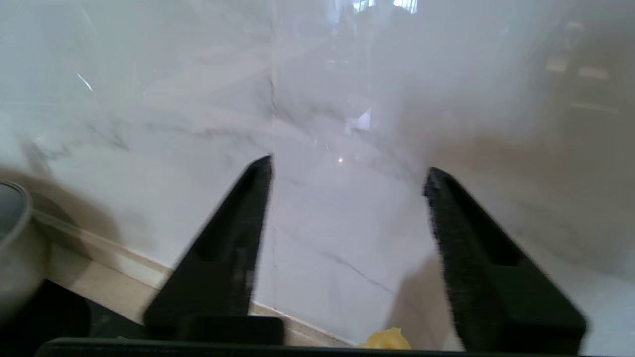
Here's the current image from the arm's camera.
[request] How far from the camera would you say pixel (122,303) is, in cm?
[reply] 41.4 cm
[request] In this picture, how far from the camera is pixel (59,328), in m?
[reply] 0.382 m
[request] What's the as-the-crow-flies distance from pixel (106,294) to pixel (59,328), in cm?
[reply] 5.6 cm
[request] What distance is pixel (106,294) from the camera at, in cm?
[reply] 42.1 cm
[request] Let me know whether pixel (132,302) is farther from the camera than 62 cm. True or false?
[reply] false
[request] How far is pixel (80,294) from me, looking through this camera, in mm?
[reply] 418 mm
